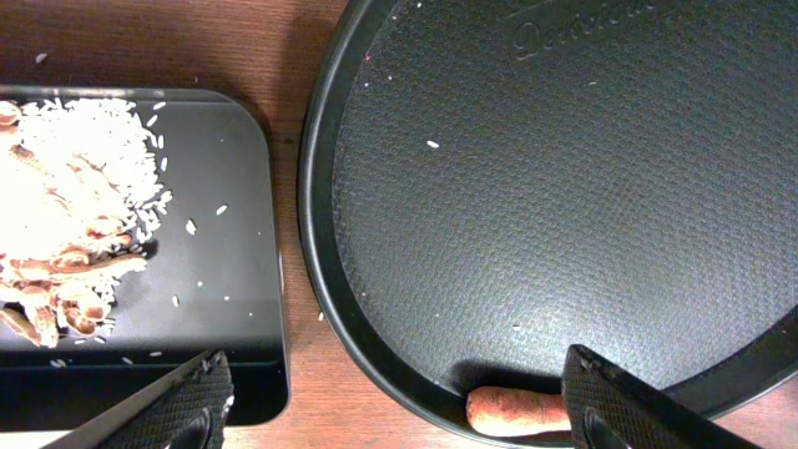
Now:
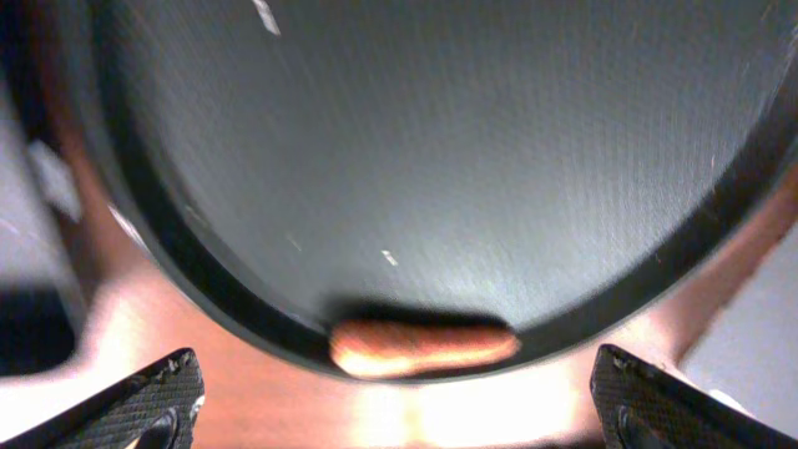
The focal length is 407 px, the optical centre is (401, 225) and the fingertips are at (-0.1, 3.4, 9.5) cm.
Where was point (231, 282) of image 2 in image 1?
[393, 358]
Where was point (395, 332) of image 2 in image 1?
[524, 397]
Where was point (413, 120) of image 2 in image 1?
[541, 209]
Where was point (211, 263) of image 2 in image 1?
[380, 346]
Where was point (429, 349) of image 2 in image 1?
[555, 415]
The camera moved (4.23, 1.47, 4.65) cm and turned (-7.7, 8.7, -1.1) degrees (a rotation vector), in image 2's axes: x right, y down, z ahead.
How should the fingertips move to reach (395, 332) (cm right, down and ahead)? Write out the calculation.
Match in image 1: (524, 397)
Lens distortion: small
Corrected for the turn = (524, 397) rotated by (7.7, -8.7, 1.1) degrees = (453, 333)
Parallax in x = 453 − 395 = 58 px
Pixels from centre = 453 − 401 = 52 px
Depth = (focal length × move right − pixels from centre × move ahead) / parallax = (407 × 4.23 − 52 × 4.65) / 58 = (1721.61 − 241.8) / 58 = 1479.81 / 58 = 25.5 cm
Right of the camera = (x − centre x) × depth / focal length = (395 − 401) × 25.5 / 407 = -0.4 cm
Down from the camera = (y − centre y) × depth / focal length = (332 − 225) × 25.5 / 407 = 6.7 cm
Offset = (right, down, depth) − fingertips = (-0.4, 6.7, 25.5) − (-0.1, 3.4, 9.5) = (-0.3, 3.3, 16.0) cm
Would closing now pinch that exact spot? no
